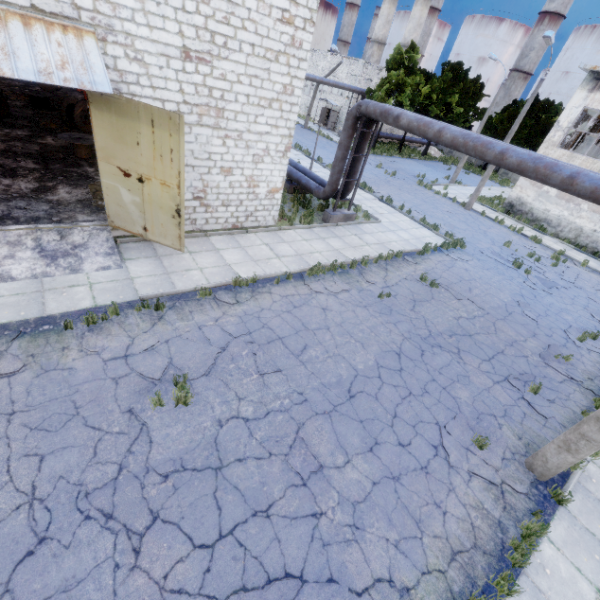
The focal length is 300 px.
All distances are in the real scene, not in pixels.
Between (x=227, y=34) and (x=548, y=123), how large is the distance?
48.7m

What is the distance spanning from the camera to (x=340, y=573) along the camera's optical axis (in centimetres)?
460

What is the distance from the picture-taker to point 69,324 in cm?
686

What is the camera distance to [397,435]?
6688 mm

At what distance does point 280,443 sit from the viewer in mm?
5963

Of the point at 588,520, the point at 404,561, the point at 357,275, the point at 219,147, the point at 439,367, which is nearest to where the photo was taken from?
the point at 404,561

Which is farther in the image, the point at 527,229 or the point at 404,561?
the point at 527,229

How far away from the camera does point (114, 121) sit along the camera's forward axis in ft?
25.9

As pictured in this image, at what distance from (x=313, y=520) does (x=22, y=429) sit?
5.18 metres

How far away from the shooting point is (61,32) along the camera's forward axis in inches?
262

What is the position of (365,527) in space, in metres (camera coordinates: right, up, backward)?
(1.12, -3.89, -5.16)

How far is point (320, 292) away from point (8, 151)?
14.0 m

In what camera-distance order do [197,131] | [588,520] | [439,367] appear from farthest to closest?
[197,131] → [439,367] → [588,520]

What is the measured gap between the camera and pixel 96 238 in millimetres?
9375

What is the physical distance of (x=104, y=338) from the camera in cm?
688

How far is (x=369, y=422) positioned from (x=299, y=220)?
1009 centimetres

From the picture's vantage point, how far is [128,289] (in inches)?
330

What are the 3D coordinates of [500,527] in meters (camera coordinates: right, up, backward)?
(3.75, -4.27, -5.66)

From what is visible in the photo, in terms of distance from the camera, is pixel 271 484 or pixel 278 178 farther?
pixel 278 178

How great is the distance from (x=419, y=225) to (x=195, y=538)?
18.2 metres

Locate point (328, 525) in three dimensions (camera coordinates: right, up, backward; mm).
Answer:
(484, -3781, -5057)

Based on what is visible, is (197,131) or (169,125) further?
(197,131)

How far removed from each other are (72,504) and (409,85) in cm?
3958
